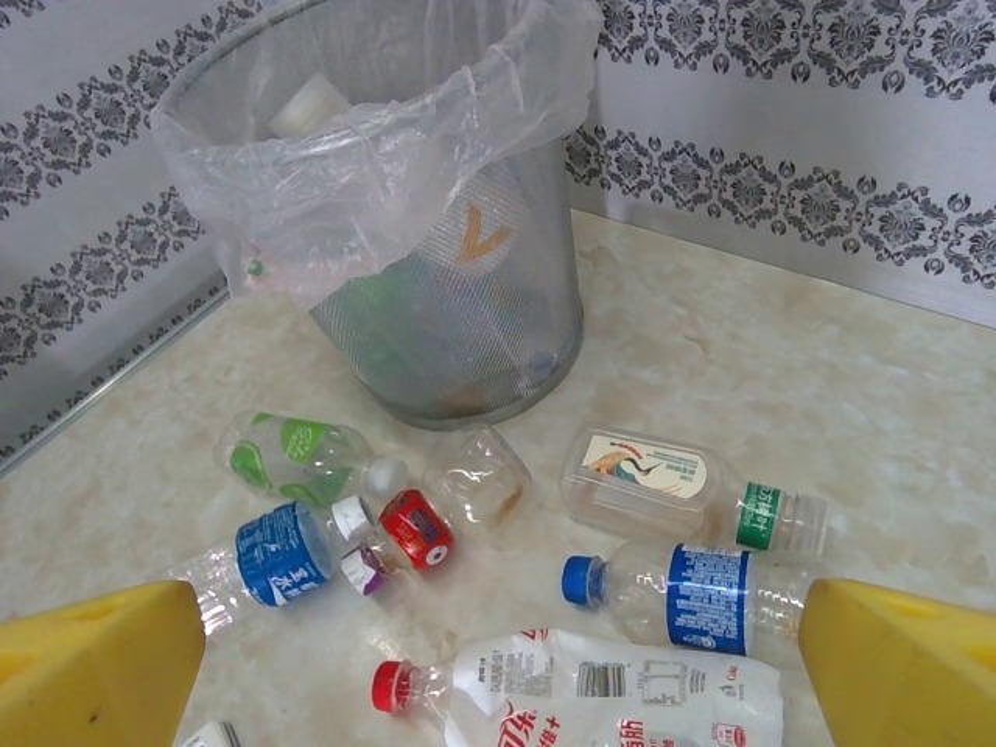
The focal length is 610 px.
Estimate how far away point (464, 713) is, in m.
0.351
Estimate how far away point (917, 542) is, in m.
0.378
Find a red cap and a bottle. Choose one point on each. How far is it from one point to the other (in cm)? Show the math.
Red cap: pixel (392, 677), depth: about 37.0 cm
Bottle: pixel (634, 486), depth: about 38.6 cm
Gap across the image: about 18.8 cm
Depth gap = 38.6 - 37.0 = 1.6 cm
Straight-line distance = sqrt(gap across the image^2 + depth gap^2) = sqrt(18.8^2 + 1.6^2) = 18.9 cm
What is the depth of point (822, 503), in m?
0.365
